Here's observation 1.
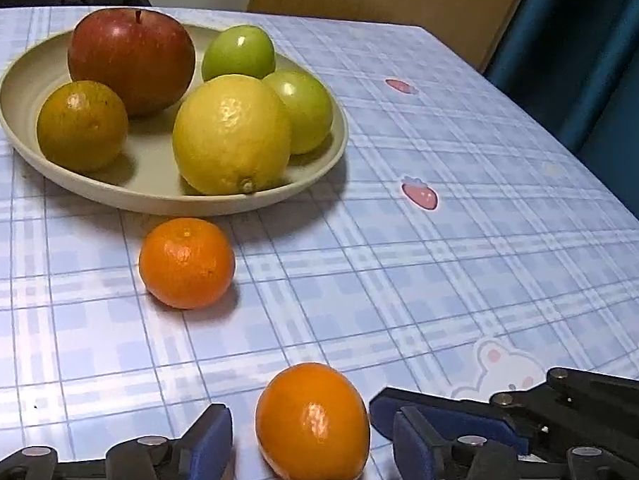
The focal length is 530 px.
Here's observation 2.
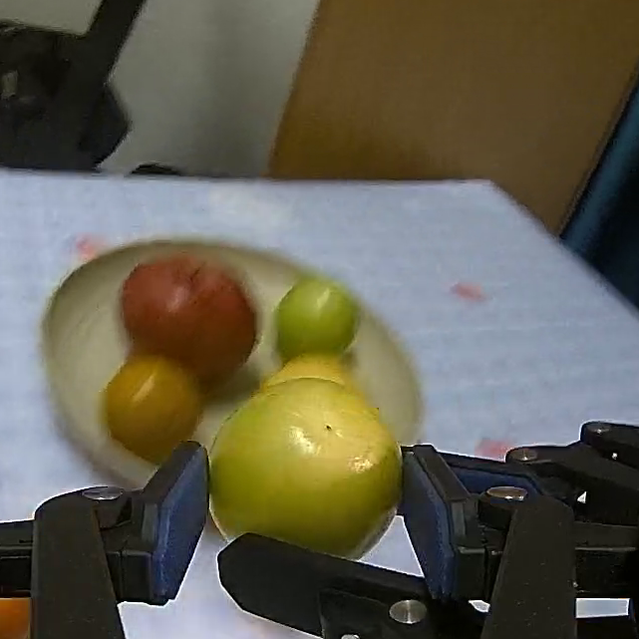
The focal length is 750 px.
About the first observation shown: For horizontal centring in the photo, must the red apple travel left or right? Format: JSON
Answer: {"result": "right"}
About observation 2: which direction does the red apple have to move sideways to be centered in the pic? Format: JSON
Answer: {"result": "right"}
